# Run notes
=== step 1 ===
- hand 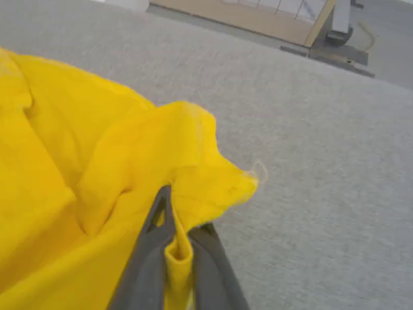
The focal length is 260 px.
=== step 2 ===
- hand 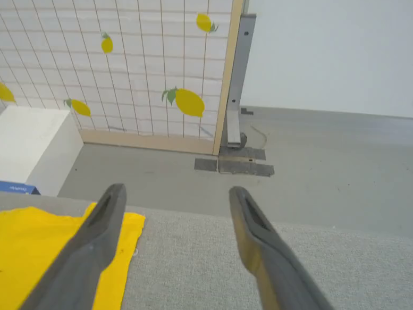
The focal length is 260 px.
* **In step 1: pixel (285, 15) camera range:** 696 millimetres.
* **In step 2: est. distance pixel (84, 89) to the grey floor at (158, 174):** 333 millimetres.
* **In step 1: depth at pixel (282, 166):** 186 millimetres.
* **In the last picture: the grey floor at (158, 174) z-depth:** 811 millimetres.
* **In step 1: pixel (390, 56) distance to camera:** 774 millimetres.
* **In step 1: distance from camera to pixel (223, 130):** 191 millimetres.
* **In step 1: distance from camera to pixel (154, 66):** 212 millimetres.
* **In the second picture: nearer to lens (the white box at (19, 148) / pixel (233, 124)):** The white box at (19, 148).
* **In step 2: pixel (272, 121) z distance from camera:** 1005 millimetres.
